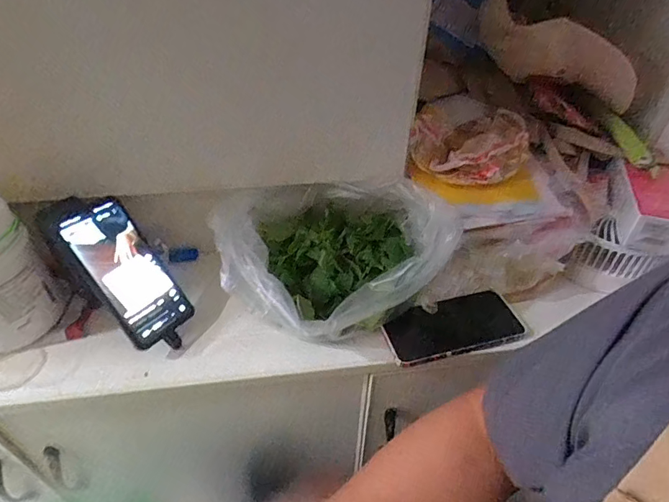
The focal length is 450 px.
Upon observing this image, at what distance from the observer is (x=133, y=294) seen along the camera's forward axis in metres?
0.49

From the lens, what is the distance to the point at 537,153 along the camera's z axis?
1.956ft

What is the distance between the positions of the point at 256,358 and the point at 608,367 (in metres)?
0.35

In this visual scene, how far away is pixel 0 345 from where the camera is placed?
0.49 metres

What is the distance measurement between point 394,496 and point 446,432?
7.3 cm

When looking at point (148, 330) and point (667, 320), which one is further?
point (148, 330)

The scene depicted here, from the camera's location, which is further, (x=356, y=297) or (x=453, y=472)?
(x=356, y=297)

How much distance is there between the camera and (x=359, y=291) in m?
0.47

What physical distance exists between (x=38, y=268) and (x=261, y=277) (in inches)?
10.11

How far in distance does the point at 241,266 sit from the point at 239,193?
113mm

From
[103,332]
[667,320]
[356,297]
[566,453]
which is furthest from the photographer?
[103,332]

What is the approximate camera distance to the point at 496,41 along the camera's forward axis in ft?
1.84

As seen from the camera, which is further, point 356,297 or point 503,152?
point 503,152

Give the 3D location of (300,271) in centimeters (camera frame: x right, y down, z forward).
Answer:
(-4.0, 2.3, 52.3)

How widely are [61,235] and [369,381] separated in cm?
36.8

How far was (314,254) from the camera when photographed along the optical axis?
1.728 ft

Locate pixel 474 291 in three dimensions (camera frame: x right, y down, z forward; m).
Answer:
(0.176, 0.051, 0.566)

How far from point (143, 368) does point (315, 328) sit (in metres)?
0.21

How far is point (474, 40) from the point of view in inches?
24.63

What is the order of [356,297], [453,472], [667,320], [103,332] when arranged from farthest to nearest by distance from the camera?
[103,332]
[356,297]
[453,472]
[667,320]

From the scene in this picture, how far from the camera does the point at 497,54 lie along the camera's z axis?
0.57 meters

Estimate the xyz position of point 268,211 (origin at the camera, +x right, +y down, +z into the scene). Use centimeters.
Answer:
(-8.0, -4.8, 54.5)

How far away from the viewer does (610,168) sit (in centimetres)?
57.4
